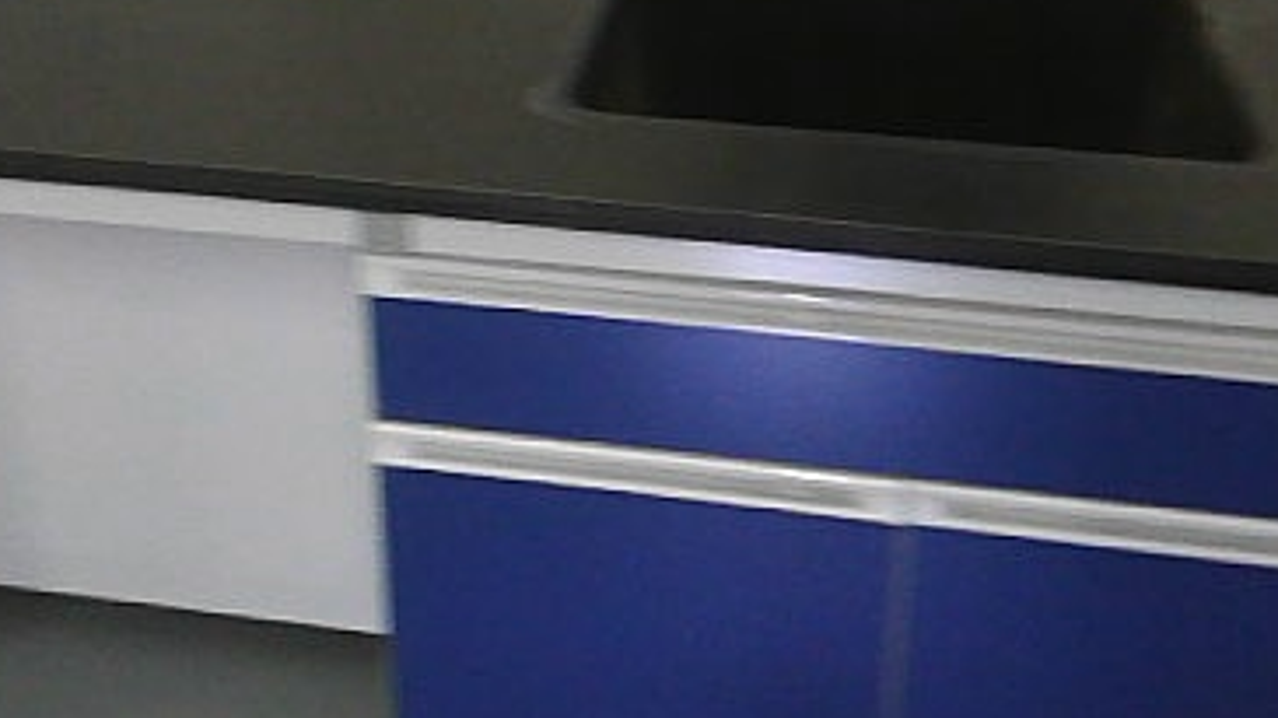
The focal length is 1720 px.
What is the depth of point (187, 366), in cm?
171.9
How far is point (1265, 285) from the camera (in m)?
1.163
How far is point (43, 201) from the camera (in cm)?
123.8
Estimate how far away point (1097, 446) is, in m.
1.226
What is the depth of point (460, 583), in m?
1.347
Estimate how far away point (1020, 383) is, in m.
1.204
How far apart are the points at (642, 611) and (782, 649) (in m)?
0.113
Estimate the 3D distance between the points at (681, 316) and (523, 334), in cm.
11.5
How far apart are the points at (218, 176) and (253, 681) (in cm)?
85.6
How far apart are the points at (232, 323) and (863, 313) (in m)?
0.721
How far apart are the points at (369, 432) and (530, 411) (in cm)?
12.6
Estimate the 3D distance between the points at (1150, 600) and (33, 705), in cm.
114.9
